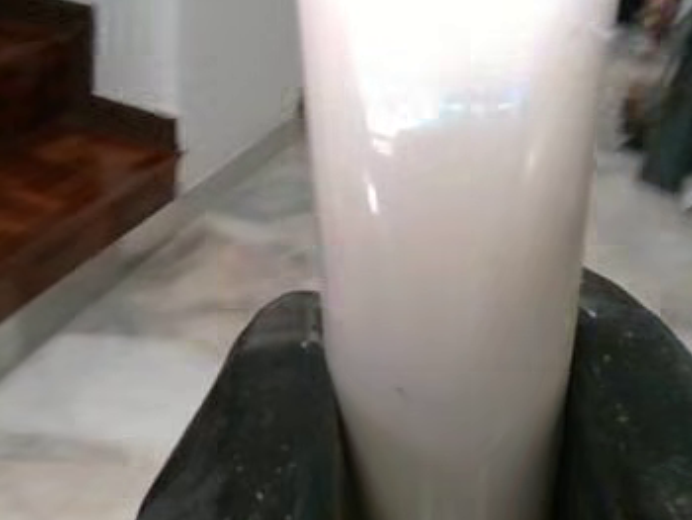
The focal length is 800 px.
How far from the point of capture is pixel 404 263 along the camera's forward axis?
6.0 centimetres

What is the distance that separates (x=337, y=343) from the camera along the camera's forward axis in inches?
2.59

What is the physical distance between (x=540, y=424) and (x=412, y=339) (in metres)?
0.014

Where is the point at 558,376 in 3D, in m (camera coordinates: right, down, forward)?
(0.018, 0.010, 0.065)

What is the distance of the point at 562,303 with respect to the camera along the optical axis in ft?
0.207

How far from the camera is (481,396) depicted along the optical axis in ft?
0.205

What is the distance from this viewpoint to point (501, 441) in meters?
0.064

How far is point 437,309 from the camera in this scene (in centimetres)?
6.0

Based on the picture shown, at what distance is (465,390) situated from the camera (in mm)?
62

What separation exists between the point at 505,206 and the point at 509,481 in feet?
0.078

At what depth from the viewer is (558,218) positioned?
2.39 inches

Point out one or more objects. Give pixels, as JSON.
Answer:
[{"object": "white dustpan handle", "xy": [453, 121]}]

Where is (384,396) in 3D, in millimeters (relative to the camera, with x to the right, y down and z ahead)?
(3, 11, 64)
